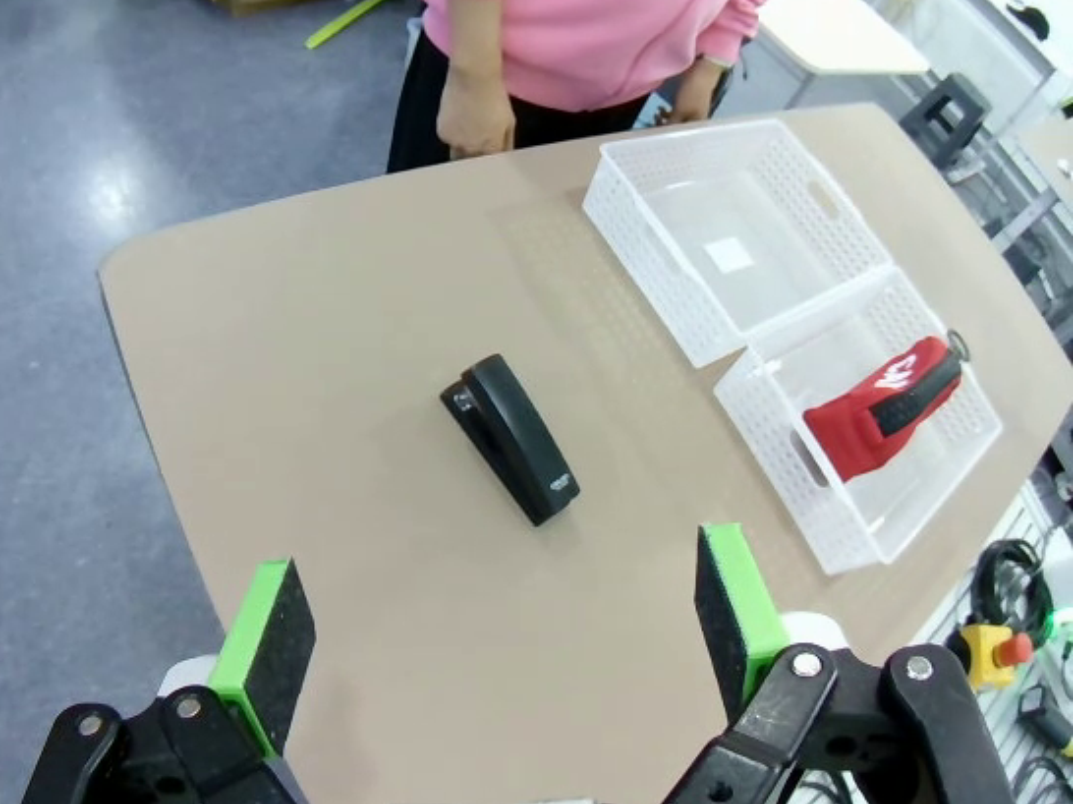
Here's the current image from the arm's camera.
Which is larger in real life: the black stapler or the empty basket at x=651, y=260?
Answer: The empty basket
To end up at the red pouch, should the black stapler be nudged left or right?
Answer: Right
In comparison with the empty basket at x=651, y=260, is the red pouch positioned left or right in the photo?
Answer: Right
If the empty basket at x=651, y=260 is your reference, is the red pouch up or down in this image?
Answer: Down
When the empty basket at x=651, y=260 is moved to the black stapler, is the motion up or down in the image?
Answer: Down
